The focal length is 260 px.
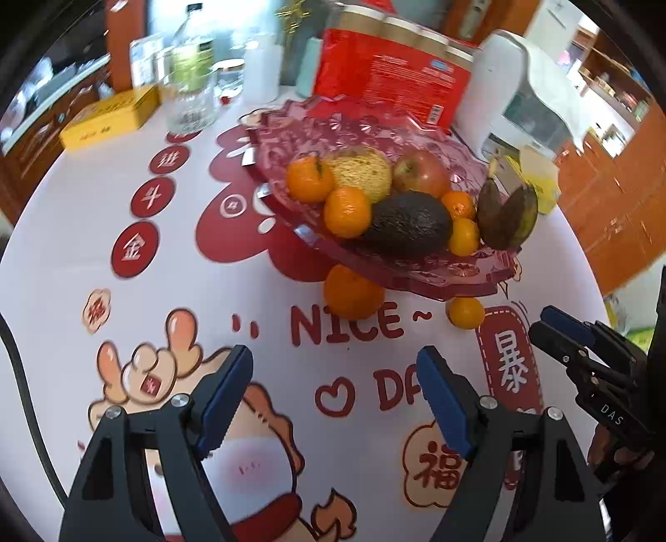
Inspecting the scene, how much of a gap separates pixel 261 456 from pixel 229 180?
0.838 ft

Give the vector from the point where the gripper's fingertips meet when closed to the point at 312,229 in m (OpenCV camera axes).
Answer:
(-0.010, -0.066, 0.015)

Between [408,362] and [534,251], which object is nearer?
[408,362]

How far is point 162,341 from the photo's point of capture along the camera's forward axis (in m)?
0.158

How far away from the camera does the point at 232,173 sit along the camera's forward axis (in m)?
0.248

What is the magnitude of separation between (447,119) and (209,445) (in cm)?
53.9

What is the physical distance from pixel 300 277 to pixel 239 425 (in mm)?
124

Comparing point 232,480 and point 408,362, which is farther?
point 408,362

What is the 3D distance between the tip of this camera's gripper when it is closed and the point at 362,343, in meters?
0.068

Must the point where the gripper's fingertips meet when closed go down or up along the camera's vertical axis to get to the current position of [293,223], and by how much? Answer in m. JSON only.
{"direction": "up", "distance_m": 0.070}

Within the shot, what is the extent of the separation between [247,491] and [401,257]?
0.216m

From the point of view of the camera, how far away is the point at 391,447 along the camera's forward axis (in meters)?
0.159

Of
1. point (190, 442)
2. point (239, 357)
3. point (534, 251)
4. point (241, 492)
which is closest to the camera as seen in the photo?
point (190, 442)

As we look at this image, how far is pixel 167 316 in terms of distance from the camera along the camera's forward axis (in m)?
0.167

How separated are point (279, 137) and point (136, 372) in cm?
23.6

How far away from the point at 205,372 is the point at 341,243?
138 millimetres

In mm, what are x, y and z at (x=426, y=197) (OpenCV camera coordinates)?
(78, -69, 190)

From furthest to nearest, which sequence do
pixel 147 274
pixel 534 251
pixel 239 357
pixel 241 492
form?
pixel 534 251 → pixel 147 274 → pixel 241 492 → pixel 239 357

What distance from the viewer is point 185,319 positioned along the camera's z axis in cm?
17.1

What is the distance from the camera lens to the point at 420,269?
0.200 metres

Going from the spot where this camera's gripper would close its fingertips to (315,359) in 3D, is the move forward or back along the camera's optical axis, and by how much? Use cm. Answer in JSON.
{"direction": "forward", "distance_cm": 5.0}

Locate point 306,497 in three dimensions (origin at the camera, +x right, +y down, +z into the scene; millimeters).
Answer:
(-17, 148, 131)

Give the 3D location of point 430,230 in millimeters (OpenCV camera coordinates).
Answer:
(77, -40, 185)

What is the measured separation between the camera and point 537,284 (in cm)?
28.4

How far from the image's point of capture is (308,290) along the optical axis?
8.04 inches

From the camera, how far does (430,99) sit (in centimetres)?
32.6

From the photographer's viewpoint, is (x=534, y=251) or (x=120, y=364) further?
(x=534, y=251)
